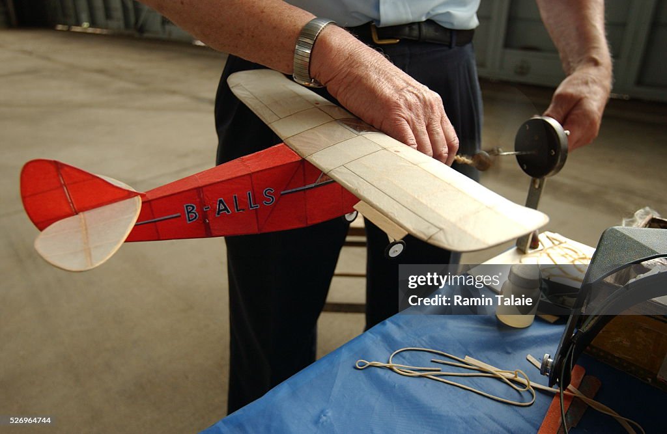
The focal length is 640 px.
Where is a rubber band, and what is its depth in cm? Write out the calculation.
Pixel: (459, 364)
Opposite edges: (357, 360), (533, 389)
Span in pixels = √((533 - 357)² + (389 - 360)²) = 178 px
Physical span ≈ 20.0 cm
Distance from the camera = focal length × physical span / span in pixels = 640 × 20.0 / 178 = 71.9 cm
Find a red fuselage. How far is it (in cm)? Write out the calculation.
Pixel: (243, 200)
Opposite edges: (139, 216), (349, 192)
Span in pixels = √((349 - 139)² + (216 - 192)²) = 211 px
Physical span ≈ 24.9 cm
Distance from the camera = focal length × physical span / span in pixels = 640 × 24.9 / 211 = 75.5 cm
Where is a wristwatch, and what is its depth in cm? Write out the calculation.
Pixel: (307, 51)
Opposite edges: (300, 84), (314, 18)
Span in pixels = √((314 - 300)² + (84 - 18)²) = 67 px
Physical span ≈ 6.7 cm
Distance from the camera = focal length × physical span / span in pixels = 640 × 6.7 / 67 = 64.0 cm
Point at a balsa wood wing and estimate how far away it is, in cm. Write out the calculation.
Pixel: (385, 168)
Opposite edges: (227, 80), (516, 237)
Span in pixels = √((516 - 227)² + (237 - 80)²) = 329 px
Physical span ≈ 29.9 cm
Distance from the camera = focal length × physical span / span in pixels = 640 × 29.9 / 329 = 58.2 cm
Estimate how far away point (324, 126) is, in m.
0.674
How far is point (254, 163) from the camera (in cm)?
74.6
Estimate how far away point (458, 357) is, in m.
0.743
